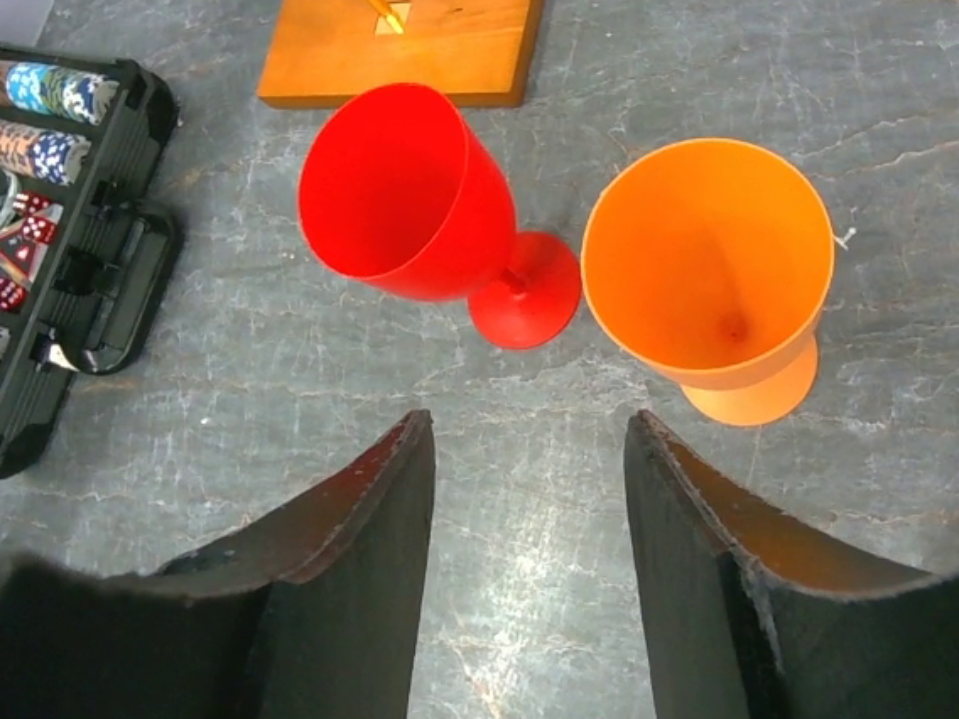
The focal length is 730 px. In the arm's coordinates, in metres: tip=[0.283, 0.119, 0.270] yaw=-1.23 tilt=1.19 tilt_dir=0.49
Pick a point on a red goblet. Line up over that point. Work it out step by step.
Red goblet: pixel (404, 194)
Going straight down, the gripper lands at: (706, 499)
Offset right in the image ≈ -0.116 m
Offset up in the image ≈ 0.139 m
Image right, in the arm's axes = (cos(yaw), sin(yaw)) = (cos(-1.23), sin(-1.23)) = (0.334, -0.942)
Image up, in the arm's axes = (-sin(yaw), cos(yaw)) = (0.942, 0.334)
Move = offset right × image right + offset up × image up = -0.116 × (0.334, -0.942) + 0.139 × (0.942, 0.334) = (0.092, 0.156) m
Target = tip + move = (0.283, 0.119) + (0.092, 0.156) = (0.375, 0.275) m
Distance to move = √(0.092² + 0.156²) = 0.181 m
Already lined up (within 0.02 m)? 0.181 ≥ 0.02, so no
